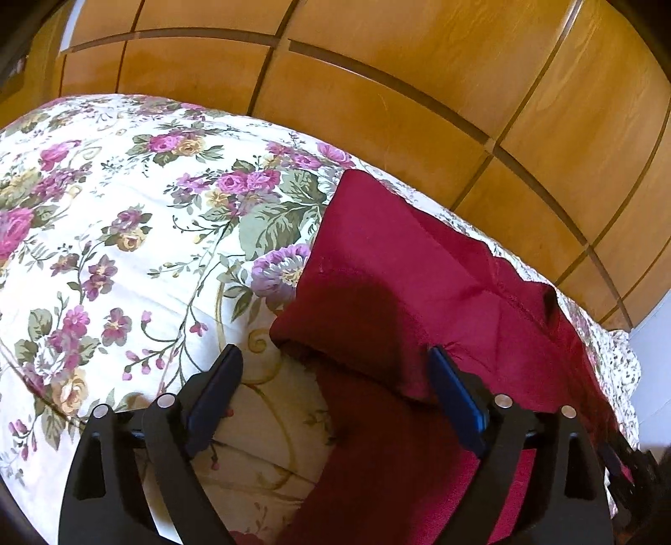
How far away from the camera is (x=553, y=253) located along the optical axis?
1.382ft

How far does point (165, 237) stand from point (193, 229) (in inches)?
0.77

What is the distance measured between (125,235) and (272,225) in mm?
102

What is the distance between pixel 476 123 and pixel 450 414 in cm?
41.9

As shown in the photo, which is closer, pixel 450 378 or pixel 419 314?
pixel 450 378

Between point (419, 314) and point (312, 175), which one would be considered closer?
point (419, 314)

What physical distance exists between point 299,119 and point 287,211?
0.883 ft

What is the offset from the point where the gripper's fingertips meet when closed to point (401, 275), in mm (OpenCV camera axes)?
(37, -38, 8)

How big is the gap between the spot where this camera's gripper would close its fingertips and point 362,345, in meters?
0.03

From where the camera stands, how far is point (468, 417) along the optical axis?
67 mm

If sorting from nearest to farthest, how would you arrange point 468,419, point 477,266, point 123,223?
point 468,419
point 123,223
point 477,266

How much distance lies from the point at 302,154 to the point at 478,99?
0.30 meters

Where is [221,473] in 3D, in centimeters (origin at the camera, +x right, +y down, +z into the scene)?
(-4.3, 7.4, 7.3)

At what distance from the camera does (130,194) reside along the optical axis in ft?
0.44

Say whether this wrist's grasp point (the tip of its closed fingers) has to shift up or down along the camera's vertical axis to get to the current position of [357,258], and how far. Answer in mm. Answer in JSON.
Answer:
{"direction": "up", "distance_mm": 47}

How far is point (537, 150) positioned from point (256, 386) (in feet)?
1.69

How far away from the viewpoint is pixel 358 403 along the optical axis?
101 millimetres

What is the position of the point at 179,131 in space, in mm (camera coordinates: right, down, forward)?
(-163, -160, 206)

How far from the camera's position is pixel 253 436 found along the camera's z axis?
0.09m

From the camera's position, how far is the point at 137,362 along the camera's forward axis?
0.08 metres

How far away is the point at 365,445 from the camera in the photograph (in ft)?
0.30

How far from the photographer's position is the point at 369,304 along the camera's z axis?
115mm

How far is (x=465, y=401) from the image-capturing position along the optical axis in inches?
2.82

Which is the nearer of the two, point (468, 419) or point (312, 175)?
point (468, 419)

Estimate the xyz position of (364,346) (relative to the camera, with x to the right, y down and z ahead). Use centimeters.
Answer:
(1.3, 2.7, 10.5)

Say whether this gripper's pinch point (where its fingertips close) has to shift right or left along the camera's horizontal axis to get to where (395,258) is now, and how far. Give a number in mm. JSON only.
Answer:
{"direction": "right", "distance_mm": 36}

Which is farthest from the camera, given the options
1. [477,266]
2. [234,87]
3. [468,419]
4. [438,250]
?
[234,87]
